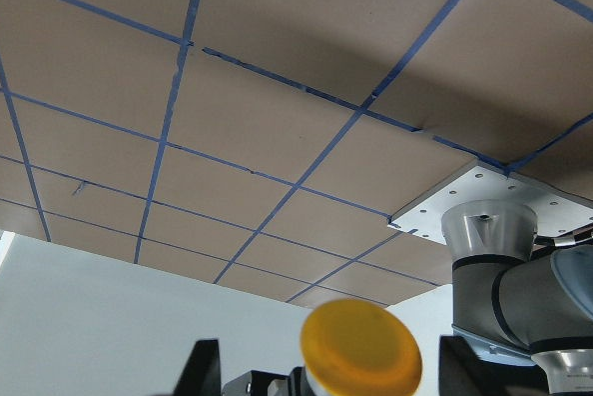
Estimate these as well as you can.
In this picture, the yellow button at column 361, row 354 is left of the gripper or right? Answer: Right.
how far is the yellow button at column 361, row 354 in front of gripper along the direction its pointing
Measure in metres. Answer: 0.056 m.
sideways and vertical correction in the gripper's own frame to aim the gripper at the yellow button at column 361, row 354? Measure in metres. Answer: Right by 0.020 m, down by 0.025 m.
